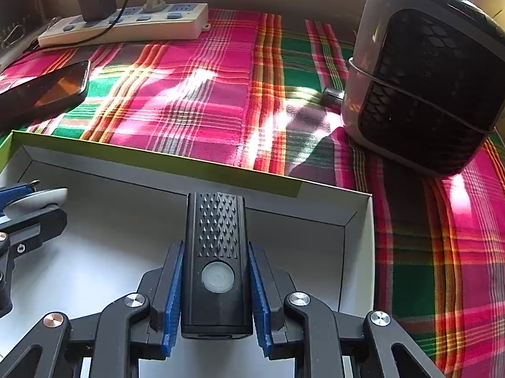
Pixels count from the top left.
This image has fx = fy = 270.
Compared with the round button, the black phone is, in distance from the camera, farther.
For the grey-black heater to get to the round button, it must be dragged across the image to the left.
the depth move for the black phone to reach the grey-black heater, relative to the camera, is closer
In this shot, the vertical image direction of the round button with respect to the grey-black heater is down.
